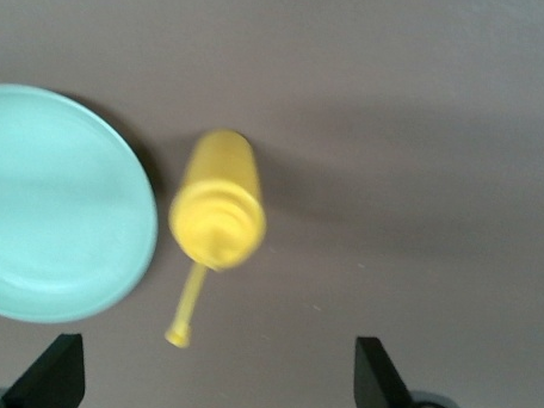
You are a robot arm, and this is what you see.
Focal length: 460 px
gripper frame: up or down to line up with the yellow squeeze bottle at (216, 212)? up
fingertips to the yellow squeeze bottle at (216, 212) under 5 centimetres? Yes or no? no
